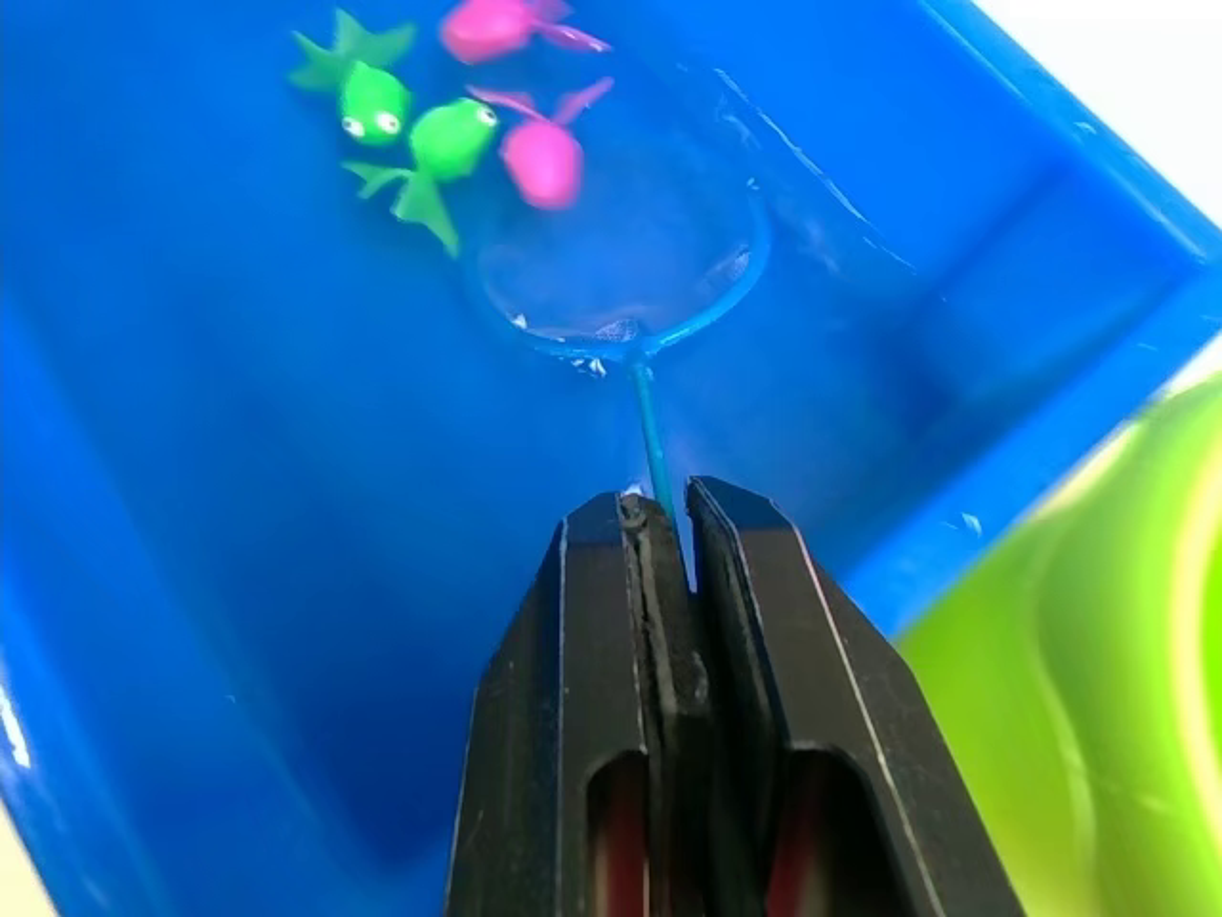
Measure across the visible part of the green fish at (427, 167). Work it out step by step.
Actual span: about 3.3 cm
Edge pixels: (395, 217), (471, 100)
Span in pixels = sqrt((471 - 395)^2 + (217 - 100)^2) = 140 px
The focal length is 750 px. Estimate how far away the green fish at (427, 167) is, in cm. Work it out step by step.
Depth = focal length * actual span / span in pixels = 750 * 3.3 / 140 = 17.7 cm
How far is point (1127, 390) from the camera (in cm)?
11.2
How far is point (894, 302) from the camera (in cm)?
17.4
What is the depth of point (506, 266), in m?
0.17
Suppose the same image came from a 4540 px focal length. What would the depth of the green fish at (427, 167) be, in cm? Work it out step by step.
Depth = focal length * actual span / span in pixels = 4540 * 3.3 / 140 = 107.0 cm
